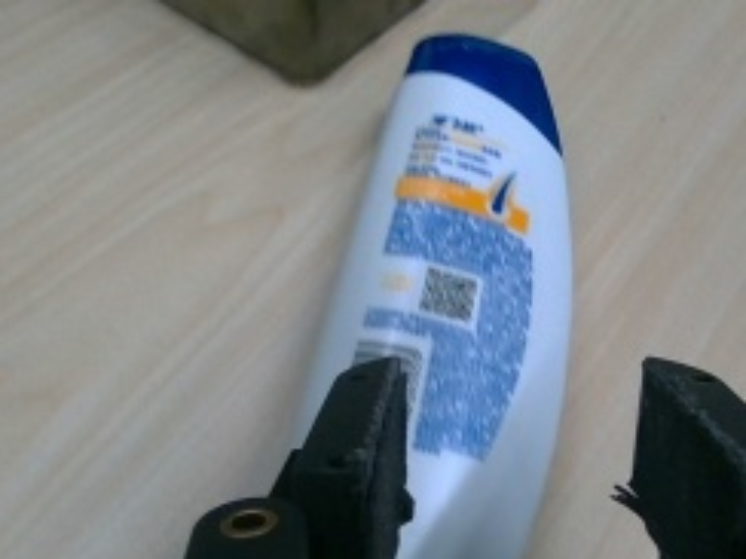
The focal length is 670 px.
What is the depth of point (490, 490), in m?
0.143
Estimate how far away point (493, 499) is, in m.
0.144
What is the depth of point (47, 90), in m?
0.217
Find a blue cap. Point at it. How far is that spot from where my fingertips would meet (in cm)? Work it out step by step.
Where the fingertips would meet: at (521, 410), depth ~ 11.4 cm
Blue cap: at (466, 56), depth ~ 19.6 cm
Ahead = object depth - fingertip depth = 19.6 - 11.4 = 8.2 cm
Right of the fingertips ~ -0.9 cm
Down from the fingertips ~ -10.0 cm
Straight-line distance = sqrt(ahead**2 + right**2 + down**2) = sqrt(8.2**2 + (-0.9)**2 + (-10.0)**2) = 13.0 cm
